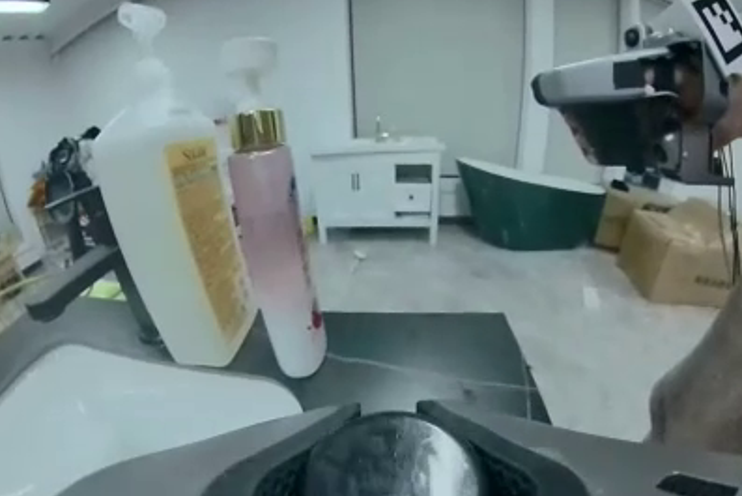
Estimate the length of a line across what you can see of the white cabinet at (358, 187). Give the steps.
Physical size: about 106.7 cm
Endpoints: (308, 186), (439, 190)
Size in pixels = sqrt((439 - 308)^2 + (190 - 186)^2) = 131 px
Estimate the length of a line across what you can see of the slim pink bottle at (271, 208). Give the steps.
Physical size: about 4.4 cm
Endpoints: (235, 215), (300, 203)
Size in pixels = sqrt((300 - 235)^2 + (215 - 203)^2) = 66 px
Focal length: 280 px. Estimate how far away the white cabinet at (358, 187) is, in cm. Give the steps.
Depth = focal length * physical size / size in pixels = 280 * 106.7 / 131 = 228.1 cm
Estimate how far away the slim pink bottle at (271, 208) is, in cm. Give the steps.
Depth = focal length * physical size / size in pixels = 280 * 4.4 / 66 = 18.7 cm
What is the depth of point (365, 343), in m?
0.274
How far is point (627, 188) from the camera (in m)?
1.793
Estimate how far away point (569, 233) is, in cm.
190.9
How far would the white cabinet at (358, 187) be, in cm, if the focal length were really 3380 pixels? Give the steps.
Depth = focal length * physical size / size in pixels = 3380 * 106.7 / 131 = 2753.0 cm
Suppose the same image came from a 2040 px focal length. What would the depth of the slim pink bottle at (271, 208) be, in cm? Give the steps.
Depth = focal length * physical size / size in pixels = 2040 * 4.4 / 66 = 136.0 cm
